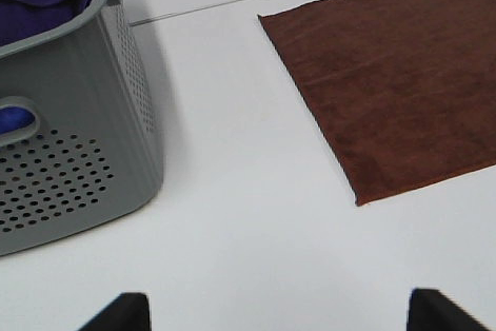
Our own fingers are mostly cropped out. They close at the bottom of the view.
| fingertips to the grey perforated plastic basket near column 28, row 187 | 34 centimeters |
